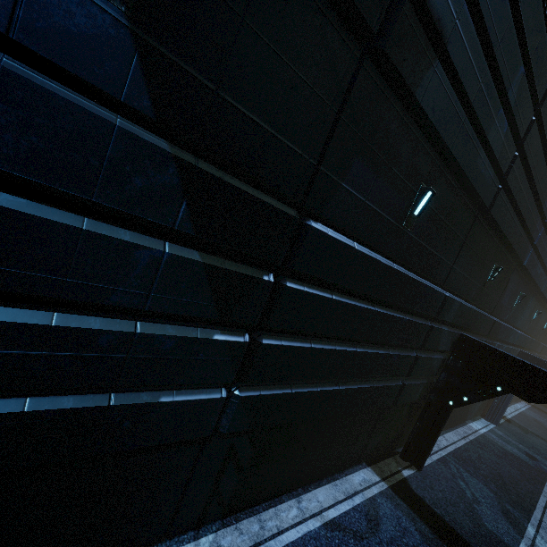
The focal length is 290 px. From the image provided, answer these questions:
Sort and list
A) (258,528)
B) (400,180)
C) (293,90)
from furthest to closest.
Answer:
(258,528) > (400,180) > (293,90)

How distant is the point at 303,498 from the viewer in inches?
269

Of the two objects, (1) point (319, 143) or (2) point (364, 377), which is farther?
(2) point (364, 377)

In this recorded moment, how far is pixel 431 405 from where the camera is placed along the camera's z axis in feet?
32.1

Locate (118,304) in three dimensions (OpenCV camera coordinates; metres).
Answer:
(-1.59, 0.32, 2.94)

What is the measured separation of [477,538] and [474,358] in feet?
15.9

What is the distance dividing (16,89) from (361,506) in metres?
9.87

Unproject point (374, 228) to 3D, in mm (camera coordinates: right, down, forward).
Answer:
(1880, -840, 5337)

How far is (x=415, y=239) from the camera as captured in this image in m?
6.34

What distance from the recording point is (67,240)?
252 cm

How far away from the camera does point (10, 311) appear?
2.50 meters

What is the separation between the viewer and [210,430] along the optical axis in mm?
4295

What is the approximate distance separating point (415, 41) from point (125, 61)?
3.96 metres

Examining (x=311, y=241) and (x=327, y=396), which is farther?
(x=327, y=396)

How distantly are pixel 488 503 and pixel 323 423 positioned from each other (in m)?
7.97

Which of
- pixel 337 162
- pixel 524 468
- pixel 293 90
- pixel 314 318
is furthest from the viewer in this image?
pixel 524 468

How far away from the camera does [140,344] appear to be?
3.22 m

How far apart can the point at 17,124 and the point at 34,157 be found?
228 mm

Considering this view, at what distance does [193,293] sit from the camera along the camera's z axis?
3388 mm

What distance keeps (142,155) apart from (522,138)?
31.1ft

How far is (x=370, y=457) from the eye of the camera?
9.20 m

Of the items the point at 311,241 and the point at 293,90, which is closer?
the point at 293,90

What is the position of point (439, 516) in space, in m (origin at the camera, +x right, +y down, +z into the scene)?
(4.72, 6.91, 8.05)
